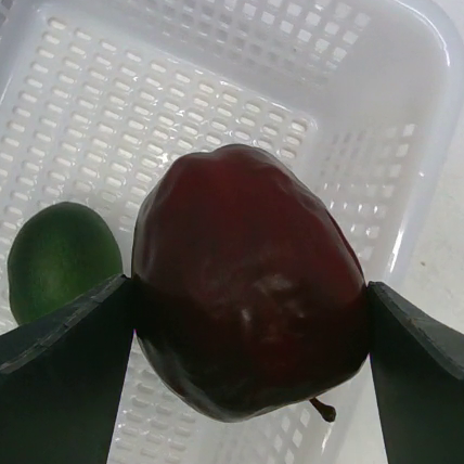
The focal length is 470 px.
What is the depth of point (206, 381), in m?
0.121
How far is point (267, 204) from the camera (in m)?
0.127
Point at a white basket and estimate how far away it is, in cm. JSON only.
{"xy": [17, 89], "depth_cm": 27.7}
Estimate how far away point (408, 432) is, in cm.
10.2
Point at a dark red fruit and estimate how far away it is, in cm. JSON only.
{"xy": [254, 322], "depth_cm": 11.5}
